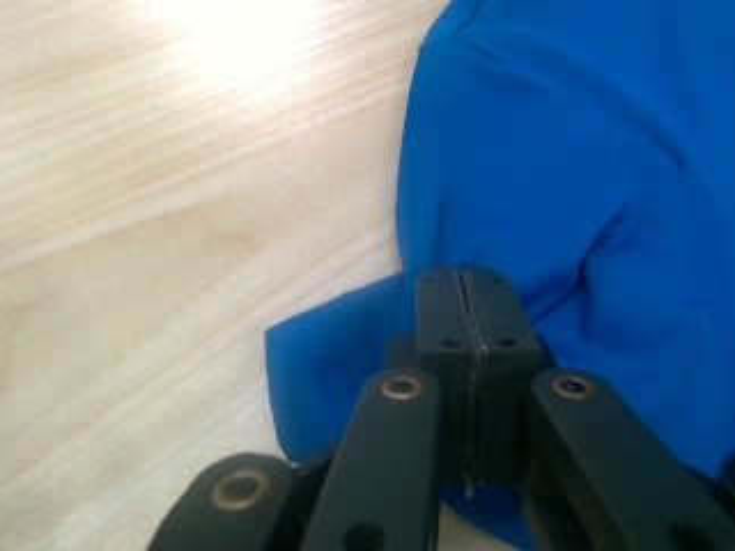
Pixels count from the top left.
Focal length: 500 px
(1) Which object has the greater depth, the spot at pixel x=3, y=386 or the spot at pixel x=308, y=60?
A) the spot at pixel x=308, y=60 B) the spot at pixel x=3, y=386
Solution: A) the spot at pixel x=308, y=60
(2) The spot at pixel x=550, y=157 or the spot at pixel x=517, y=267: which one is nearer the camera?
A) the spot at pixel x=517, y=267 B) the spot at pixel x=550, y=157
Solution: A) the spot at pixel x=517, y=267
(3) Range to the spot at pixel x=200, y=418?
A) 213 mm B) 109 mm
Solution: B) 109 mm
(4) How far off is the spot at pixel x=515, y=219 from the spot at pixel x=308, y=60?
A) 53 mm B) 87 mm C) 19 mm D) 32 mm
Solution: B) 87 mm
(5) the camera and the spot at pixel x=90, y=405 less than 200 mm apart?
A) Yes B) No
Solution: A) Yes
